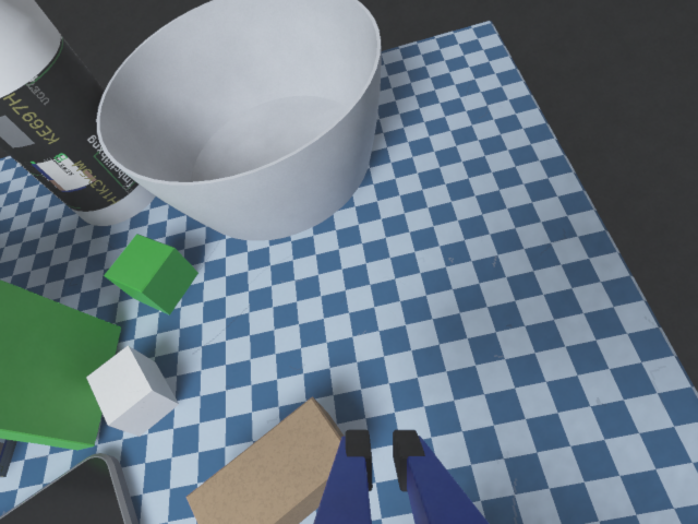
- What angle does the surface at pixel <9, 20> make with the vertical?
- about 29 degrees
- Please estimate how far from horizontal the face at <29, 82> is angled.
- about 89 degrees
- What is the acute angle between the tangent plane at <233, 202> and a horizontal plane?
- about 79 degrees
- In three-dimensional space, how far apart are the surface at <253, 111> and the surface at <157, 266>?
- about 14 centimetres
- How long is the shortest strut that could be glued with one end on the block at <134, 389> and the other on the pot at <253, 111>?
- about 7 centimetres
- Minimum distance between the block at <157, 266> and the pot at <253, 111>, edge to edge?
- about 2 centimetres
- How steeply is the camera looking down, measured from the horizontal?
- about 56 degrees
